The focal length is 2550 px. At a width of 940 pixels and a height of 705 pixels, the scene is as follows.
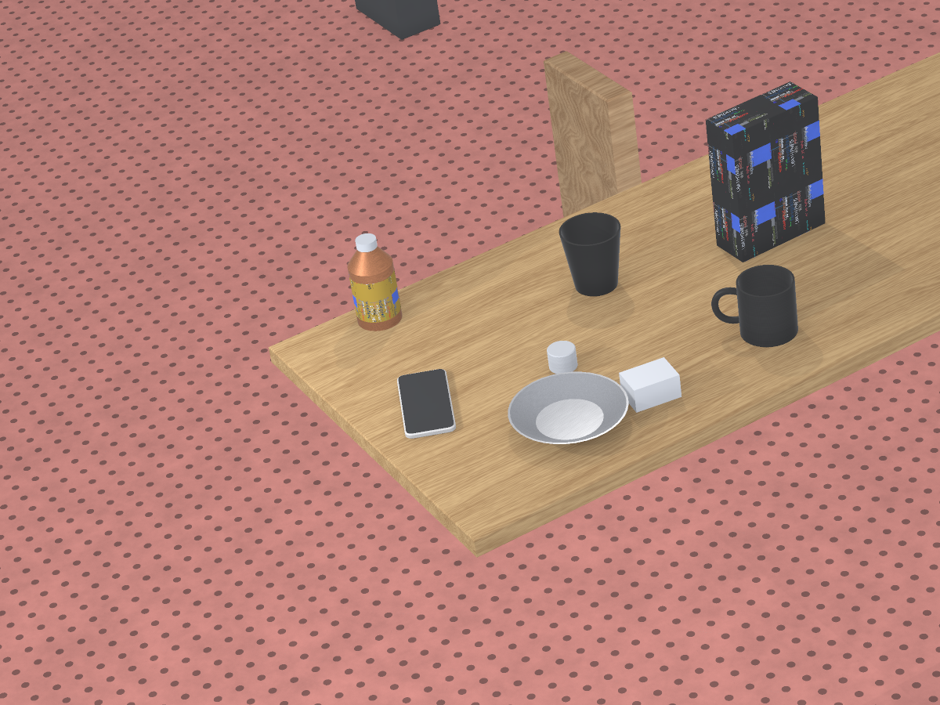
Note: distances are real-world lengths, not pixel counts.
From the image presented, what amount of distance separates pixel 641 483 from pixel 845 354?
1.376 m

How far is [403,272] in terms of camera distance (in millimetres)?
5557

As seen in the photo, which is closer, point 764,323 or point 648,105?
point 764,323

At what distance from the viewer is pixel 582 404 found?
3476 millimetres

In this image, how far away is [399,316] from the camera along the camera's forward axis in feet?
12.154

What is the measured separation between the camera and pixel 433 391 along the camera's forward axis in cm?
354.0

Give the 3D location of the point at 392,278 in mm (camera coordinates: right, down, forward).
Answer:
(-111, -106, 3668)

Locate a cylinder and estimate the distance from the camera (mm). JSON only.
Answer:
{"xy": [562, 356], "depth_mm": 3529}

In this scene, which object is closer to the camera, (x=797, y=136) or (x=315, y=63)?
(x=797, y=136)

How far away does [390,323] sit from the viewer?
3.695m

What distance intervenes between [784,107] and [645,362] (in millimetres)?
427

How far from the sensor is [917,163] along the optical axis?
3.880 metres

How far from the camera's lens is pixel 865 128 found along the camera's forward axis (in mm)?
3985

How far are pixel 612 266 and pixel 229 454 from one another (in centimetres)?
160.6

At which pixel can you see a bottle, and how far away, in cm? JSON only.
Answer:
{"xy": [374, 286], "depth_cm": 365.2}

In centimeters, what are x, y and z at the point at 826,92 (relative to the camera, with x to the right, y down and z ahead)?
(83.1, -60.6, 595.8)

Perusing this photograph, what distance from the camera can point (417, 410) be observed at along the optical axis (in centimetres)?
350.7

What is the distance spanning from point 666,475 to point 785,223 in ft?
3.935
